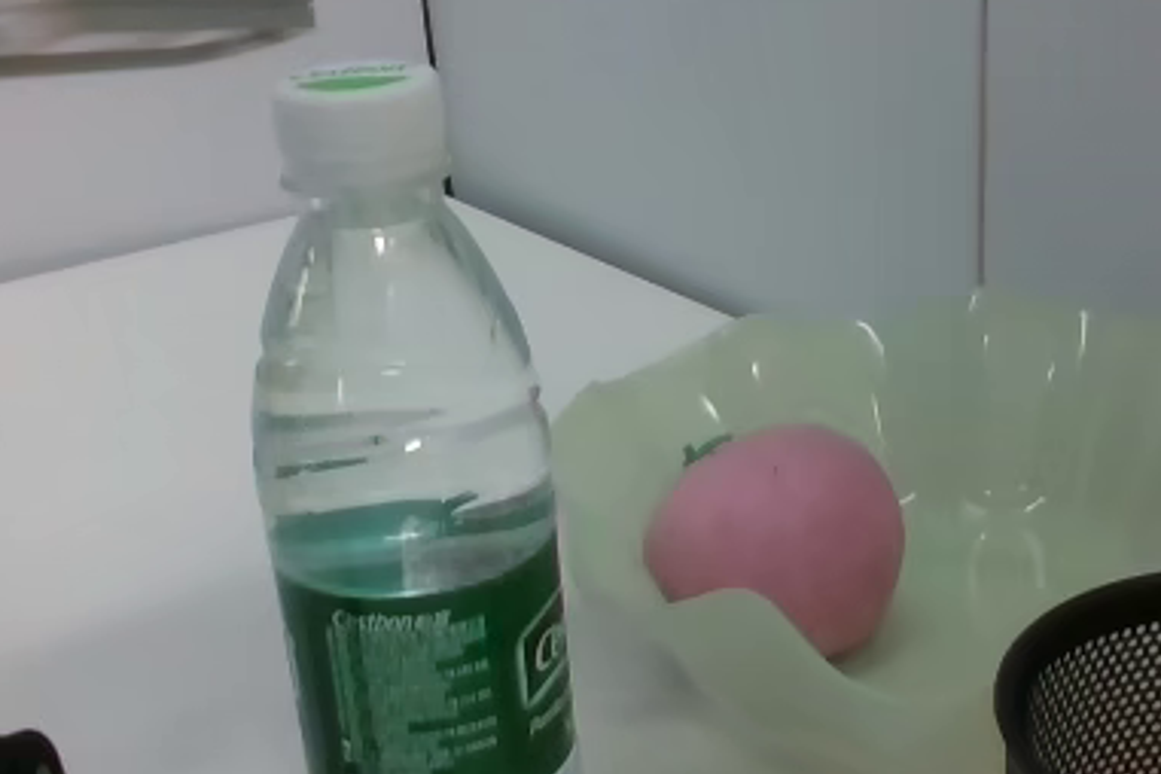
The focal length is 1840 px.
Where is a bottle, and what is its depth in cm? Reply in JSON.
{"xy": [397, 412], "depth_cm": 35.3}
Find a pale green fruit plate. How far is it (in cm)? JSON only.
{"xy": [1068, 449], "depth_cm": 53.5}
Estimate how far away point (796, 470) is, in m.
0.458
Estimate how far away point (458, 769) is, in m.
0.377
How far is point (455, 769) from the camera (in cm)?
37.6
